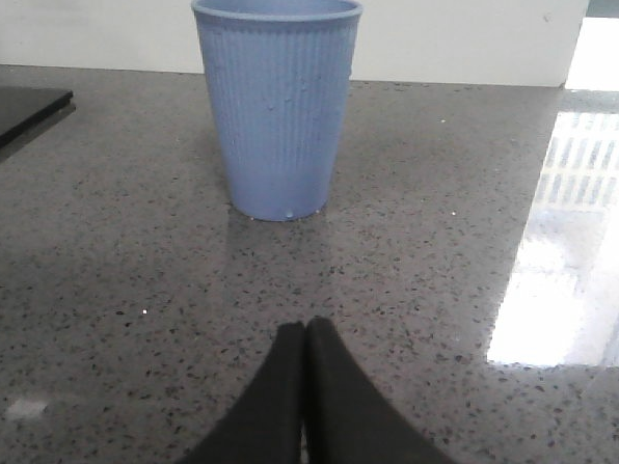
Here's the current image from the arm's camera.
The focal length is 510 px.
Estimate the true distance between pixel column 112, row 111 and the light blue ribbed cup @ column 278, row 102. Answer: 25.1 centimetres.
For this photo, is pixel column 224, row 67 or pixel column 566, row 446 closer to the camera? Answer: Pixel column 566, row 446.
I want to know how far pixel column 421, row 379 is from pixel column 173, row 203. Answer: 17.2 centimetres.
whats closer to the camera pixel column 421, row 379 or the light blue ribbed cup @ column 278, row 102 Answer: Pixel column 421, row 379.
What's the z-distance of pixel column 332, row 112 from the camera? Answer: 25.0 centimetres.
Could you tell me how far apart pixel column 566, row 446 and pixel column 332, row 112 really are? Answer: 16.9 centimetres.
